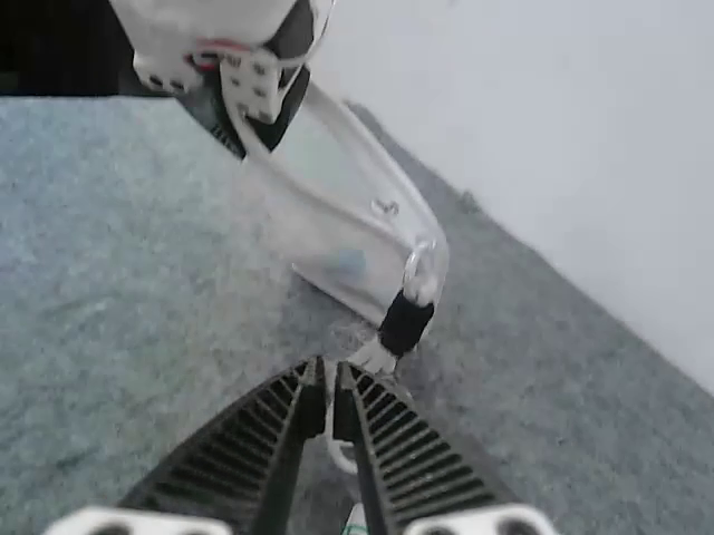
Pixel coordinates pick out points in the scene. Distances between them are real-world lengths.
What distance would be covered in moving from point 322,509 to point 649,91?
0.411m

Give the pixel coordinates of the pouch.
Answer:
[335, 213]

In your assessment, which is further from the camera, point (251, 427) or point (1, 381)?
point (1, 381)

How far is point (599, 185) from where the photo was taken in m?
0.467

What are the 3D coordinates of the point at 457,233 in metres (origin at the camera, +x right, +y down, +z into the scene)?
(0.092, -0.035, 0.513)

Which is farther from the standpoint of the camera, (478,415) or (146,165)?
(146,165)

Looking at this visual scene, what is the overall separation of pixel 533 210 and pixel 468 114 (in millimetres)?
136

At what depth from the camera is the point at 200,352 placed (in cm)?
31.5

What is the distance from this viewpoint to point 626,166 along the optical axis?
0.447 metres

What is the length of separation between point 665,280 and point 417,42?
38.6cm

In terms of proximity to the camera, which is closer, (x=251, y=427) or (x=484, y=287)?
(x=251, y=427)

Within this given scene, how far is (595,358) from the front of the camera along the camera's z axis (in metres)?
0.415

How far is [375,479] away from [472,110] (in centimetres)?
53.3

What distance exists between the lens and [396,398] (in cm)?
11.0

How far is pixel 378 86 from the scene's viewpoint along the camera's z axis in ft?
2.205

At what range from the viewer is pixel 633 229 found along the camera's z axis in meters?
0.450

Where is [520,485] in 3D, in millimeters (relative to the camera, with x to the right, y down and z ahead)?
(91, 131, 303)

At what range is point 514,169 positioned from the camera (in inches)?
20.97
